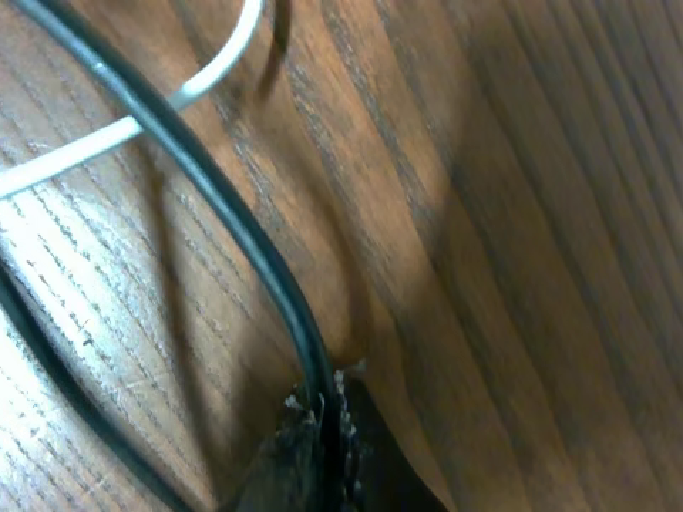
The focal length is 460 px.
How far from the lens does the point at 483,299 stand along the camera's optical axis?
0.105 metres

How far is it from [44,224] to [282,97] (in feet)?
0.167

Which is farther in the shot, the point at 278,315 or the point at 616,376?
the point at 616,376

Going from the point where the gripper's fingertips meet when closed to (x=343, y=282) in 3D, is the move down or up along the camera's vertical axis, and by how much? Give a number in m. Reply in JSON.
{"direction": "up", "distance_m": 0.029}

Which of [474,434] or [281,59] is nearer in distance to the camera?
[281,59]

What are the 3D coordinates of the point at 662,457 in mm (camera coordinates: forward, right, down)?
(122, 82, 51)

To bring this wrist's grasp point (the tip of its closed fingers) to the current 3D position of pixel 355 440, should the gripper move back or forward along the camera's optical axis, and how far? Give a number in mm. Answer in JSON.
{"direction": "back", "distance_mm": 27}

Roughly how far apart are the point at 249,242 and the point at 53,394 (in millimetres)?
50

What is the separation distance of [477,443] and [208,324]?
6.8cm

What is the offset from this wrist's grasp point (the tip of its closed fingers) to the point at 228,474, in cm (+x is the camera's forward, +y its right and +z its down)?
(0.2, -1.9, 1.2)

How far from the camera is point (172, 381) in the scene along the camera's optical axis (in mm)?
92

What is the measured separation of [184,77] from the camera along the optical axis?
85mm

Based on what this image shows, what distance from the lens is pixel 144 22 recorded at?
8.2cm

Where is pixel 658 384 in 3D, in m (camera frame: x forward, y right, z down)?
(0.118, 0.079, 0.032)

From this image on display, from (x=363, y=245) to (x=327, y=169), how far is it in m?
0.017

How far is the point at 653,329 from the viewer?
11.6 cm

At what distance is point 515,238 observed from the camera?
0.343 feet

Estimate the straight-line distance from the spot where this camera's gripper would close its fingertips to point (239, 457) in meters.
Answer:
0.019

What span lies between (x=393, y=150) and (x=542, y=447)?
8.0cm

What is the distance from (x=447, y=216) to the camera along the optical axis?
0.329ft

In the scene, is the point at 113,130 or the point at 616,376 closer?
the point at 113,130

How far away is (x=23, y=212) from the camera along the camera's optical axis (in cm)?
8.2

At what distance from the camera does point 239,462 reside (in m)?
0.097

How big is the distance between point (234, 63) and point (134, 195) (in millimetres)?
32

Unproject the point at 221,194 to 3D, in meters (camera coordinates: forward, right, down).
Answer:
(0.079, -0.021, -0.011)
